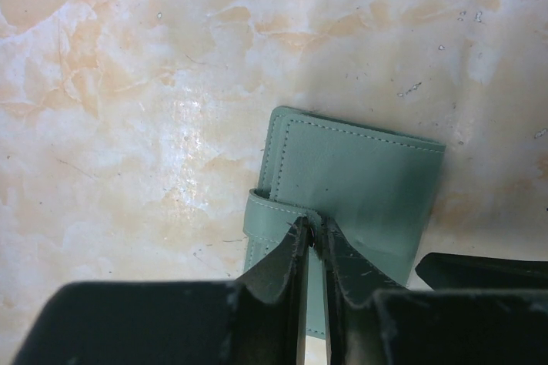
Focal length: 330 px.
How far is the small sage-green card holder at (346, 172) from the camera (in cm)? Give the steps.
True size ≈ 8.1 cm
Opposite edges: (258, 186), (425, 225)
Apparent size = √((425 - 258)² + (225 - 186)²) = 171 px
Distance = focal length · true size / apparent size = 330 · 8.1 / 171 = 15.6 cm
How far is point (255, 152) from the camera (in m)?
0.16
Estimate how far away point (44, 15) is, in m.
0.16
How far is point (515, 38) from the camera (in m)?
0.14
